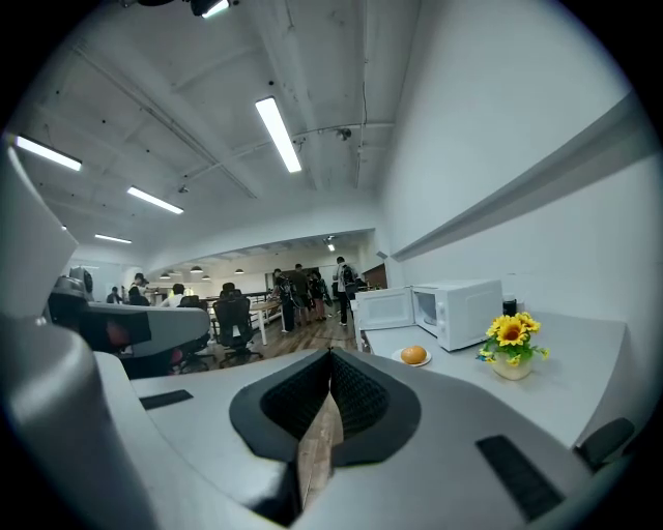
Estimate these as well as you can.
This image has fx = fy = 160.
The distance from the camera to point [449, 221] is 117 cm.
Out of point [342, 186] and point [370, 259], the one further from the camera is point [370, 259].
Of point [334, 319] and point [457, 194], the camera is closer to point [457, 194].
